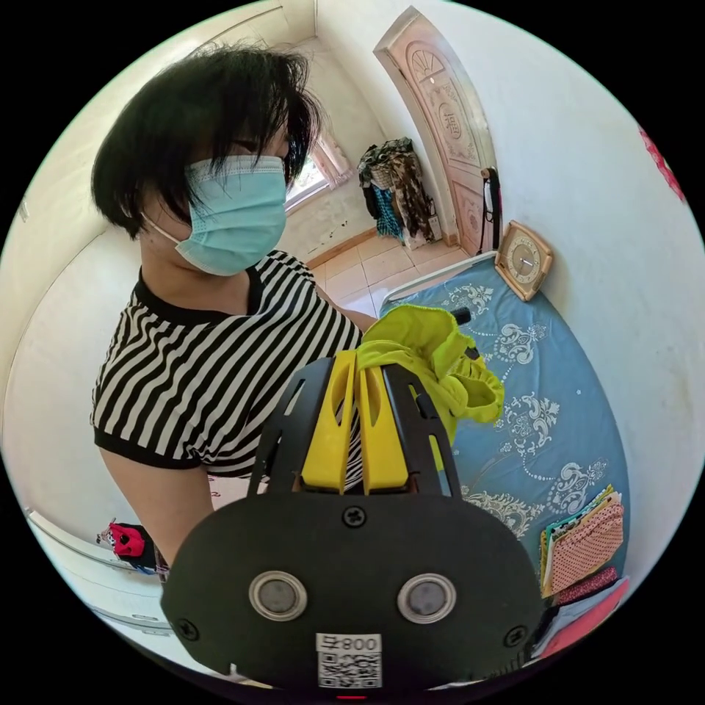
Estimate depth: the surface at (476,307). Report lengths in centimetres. About 137 centimetres
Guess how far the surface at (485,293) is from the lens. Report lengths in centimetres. About 139 centimetres
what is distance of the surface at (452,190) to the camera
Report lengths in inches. About 78 inches
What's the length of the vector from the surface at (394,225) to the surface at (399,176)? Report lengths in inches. About 32 inches
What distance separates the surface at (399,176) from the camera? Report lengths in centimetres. About 214 centimetres
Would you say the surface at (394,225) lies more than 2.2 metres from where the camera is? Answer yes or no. Yes
